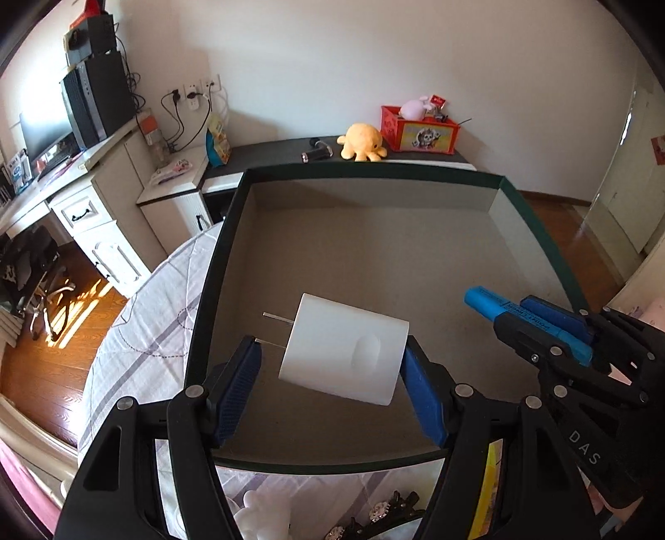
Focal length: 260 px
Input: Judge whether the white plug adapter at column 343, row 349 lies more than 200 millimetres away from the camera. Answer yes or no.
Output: no
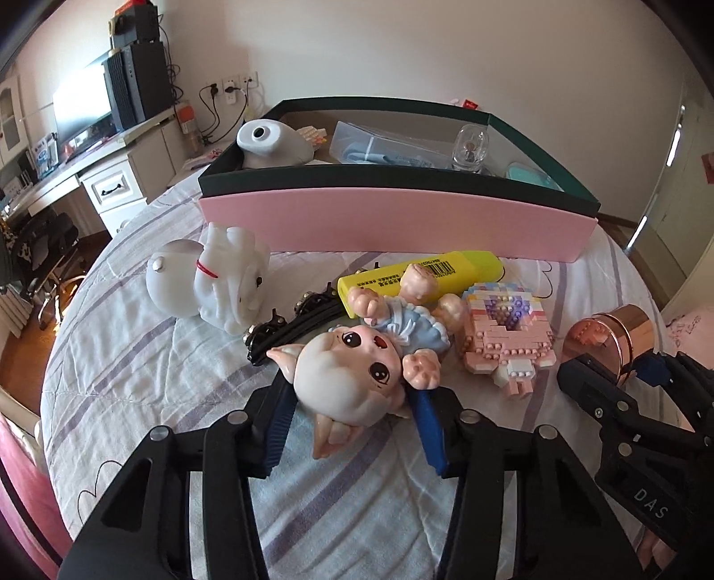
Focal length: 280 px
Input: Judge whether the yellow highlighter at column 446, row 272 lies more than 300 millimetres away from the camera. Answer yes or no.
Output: no
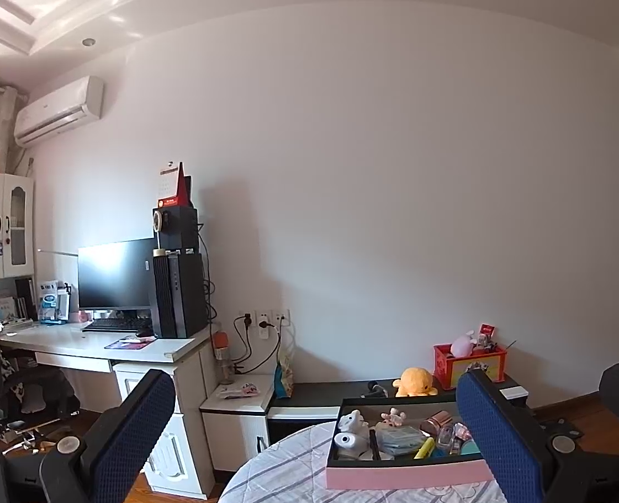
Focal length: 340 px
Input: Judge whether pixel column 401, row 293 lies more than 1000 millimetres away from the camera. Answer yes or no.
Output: yes
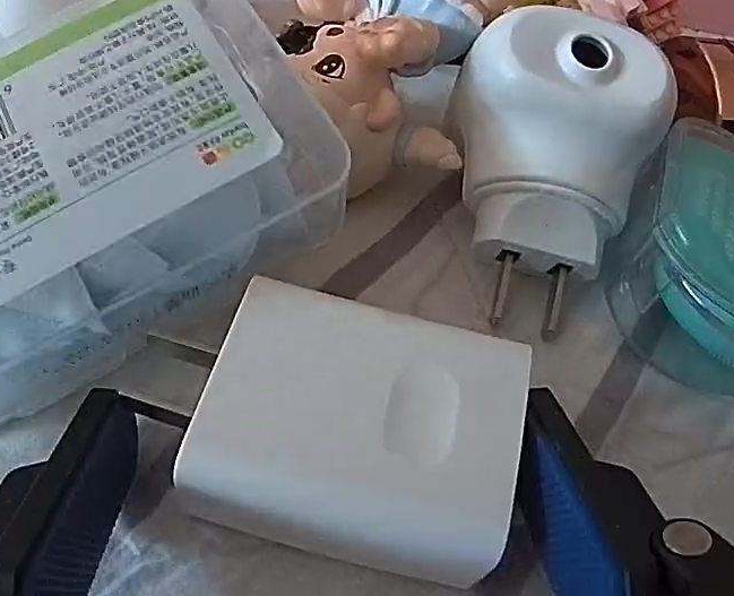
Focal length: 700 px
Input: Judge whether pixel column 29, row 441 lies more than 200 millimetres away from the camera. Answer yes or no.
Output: no
